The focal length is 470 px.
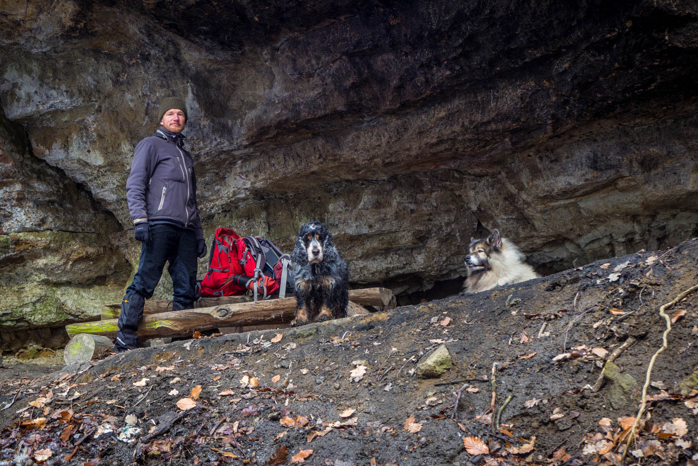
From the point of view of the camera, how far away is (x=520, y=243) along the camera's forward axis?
26.2ft

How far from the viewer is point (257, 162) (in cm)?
791

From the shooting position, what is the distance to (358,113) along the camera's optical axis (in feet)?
22.7

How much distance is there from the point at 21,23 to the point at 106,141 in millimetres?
1947

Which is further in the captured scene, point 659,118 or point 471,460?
point 659,118

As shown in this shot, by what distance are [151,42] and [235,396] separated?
563 centimetres

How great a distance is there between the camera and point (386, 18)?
604cm

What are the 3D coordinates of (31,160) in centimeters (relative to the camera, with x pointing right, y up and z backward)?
(-535, 122, -794)

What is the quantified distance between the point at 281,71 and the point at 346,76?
1131 millimetres

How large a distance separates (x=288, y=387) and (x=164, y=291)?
542 centimetres

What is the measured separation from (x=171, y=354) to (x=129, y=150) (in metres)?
4.21

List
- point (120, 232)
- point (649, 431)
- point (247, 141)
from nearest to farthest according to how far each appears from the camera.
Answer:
point (649, 431), point (247, 141), point (120, 232)

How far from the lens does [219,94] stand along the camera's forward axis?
7.66 m

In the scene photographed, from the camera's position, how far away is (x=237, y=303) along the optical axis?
240 inches

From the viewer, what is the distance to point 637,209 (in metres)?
6.77

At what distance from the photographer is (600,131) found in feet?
21.6

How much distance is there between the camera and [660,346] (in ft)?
10.3

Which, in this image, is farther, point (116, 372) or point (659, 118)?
point (659, 118)

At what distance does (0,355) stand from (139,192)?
5017mm

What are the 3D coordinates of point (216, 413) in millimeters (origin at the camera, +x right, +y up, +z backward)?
(-1052, -1430, -3732)

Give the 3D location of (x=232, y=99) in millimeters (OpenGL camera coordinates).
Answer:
(-1912, 2174, -7691)

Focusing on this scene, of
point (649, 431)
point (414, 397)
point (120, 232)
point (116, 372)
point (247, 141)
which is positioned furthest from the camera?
point (120, 232)

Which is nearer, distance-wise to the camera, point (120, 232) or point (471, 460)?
point (471, 460)
